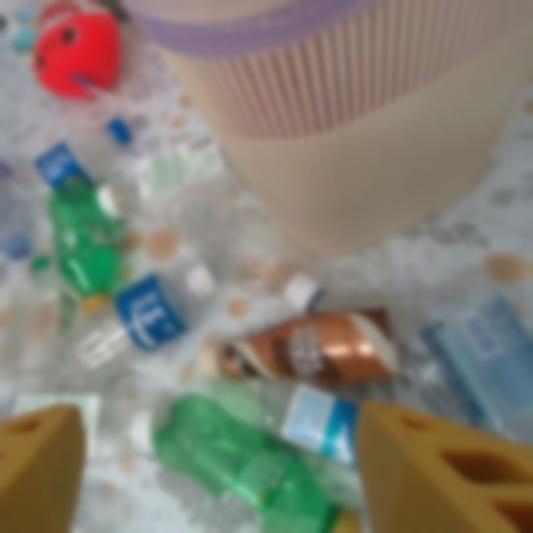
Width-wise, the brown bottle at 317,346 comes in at 2 inches.
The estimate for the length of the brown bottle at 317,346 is 6 inches.
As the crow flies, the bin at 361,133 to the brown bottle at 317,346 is 6 inches.
